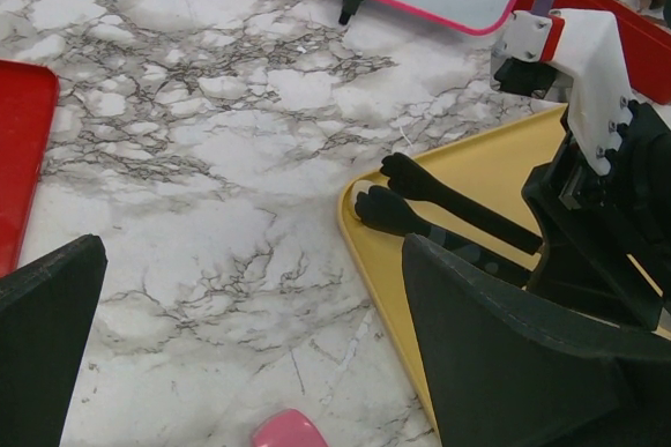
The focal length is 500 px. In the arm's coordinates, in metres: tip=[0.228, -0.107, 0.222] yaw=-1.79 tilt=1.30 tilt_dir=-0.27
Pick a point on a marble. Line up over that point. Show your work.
Marble: pixel (221, 109)
Spot straight below the gripper: (202, 336)
Error right in the picture ≈ 0.006 m
Error up in the picture ≈ 0.177 m
Picture right, in the arm's axes = (cos(yaw), sin(yaw)) = (cos(-1.79), sin(-1.79)) = (-0.217, -0.976)
Picture up, in the arm's axes = (-sin(yaw), cos(yaw)) = (0.976, -0.217)
Move = error right · picture right + error up · picture up = 0.006 · (-0.217, -0.976) + 0.177 · (0.976, -0.217) = (0.171, -0.044) m
Goal = tip + move = (0.228, -0.107) + (0.171, -0.044) = (0.399, -0.151) m
Distance to move = √(0.171² + (-0.044)²) = 0.177 m
Lined up to begin with (within 0.02 m)? 0.177 ≥ 0.02, so no
